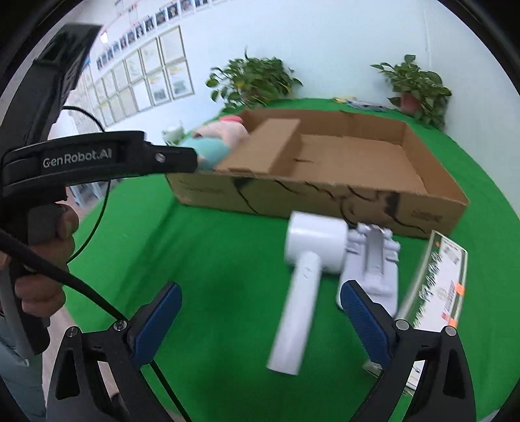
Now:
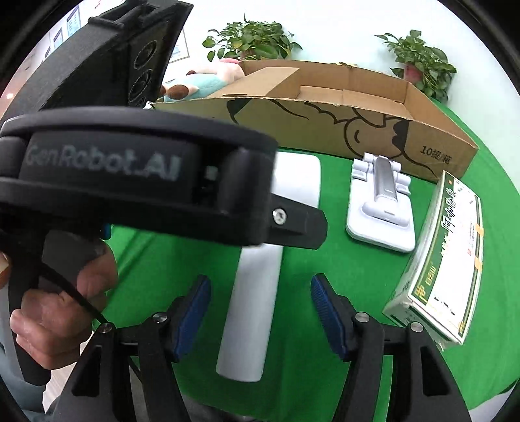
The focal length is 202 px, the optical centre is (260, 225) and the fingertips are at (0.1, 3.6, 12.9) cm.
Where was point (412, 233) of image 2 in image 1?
[395, 301]
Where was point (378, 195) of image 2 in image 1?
[366, 272]
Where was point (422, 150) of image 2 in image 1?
[413, 213]
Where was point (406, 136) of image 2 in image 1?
[397, 205]
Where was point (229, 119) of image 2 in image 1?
[235, 192]
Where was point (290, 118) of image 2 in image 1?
[292, 195]
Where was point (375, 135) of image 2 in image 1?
[368, 207]
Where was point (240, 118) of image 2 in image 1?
[246, 192]
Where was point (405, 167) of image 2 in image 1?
[397, 229]
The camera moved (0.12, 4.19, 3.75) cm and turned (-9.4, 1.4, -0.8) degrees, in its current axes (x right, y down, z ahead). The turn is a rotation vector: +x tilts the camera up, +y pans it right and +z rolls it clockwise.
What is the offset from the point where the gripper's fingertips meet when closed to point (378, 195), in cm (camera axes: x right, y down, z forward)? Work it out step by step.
Match in image 1: (366, 272)
Lens distortion: too large to triangulate
Estimated depth ≈ 14.8 cm
Right of the camera ≈ 9.9 cm
Down from the camera ≈ -2.6 cm
Offset = (right, down, depth) - fingertips = (9.9, -2.6, 14.8) - (0.1, 3.6, 12.9) = (9.8, -6.2, 1.9) cm
Would closing now pinch that exact spot? no
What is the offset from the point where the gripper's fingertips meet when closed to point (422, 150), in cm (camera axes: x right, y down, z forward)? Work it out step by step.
Match in image 1: (413, 213)
Lens distortion: too large to triangulate
Estimated depth ≈ 15.9 cm
Right of the camera ≈ 18.2 cm
Down from the camera ≈ -8.5 cm
Offset = (right, down, depth) - fingertips = (18.2, -8.5, 15.9) - (0.1, 3.6, 12.9) = (18.1, -12.1, 3.0) cm
Would closing now pinch that exact spot? no
